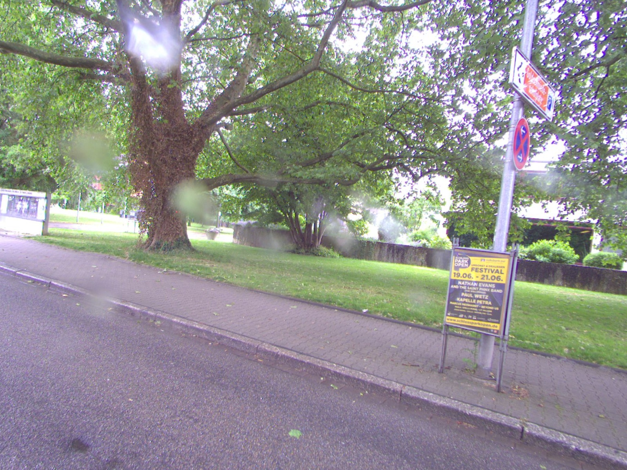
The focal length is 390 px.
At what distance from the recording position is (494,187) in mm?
14624

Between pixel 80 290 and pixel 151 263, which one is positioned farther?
pixel 151 263

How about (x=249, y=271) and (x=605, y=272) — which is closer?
(x=249, y=271)

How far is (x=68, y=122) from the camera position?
54.5 feet

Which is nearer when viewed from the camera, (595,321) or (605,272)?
(595,321)

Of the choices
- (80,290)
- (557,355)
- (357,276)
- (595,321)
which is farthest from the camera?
(357,276)

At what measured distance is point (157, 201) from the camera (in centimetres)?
1258

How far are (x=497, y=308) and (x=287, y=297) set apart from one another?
4.81 meters

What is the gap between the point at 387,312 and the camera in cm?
767

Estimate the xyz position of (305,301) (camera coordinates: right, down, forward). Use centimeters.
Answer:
(-18, 138, 825)

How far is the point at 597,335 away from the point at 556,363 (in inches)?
100

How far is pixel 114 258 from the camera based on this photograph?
449 inches

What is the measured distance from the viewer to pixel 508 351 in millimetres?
6215

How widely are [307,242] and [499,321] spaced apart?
73.3ft

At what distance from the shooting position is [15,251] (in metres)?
11.2

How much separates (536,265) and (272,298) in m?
20.3

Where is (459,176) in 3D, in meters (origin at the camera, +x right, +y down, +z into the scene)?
(5.17, -2.01, 14.16)

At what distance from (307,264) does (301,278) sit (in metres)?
5.81

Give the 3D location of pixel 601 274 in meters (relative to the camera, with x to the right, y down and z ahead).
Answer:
(15.77, 2.13, 22.21)

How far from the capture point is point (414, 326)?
7.12 metres

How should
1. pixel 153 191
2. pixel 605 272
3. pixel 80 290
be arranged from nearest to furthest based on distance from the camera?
pixel 80 290 < pixel 153 191 < pixel 605 272

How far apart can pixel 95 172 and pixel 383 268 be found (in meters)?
16.7

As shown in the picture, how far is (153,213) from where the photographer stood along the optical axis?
502 inches
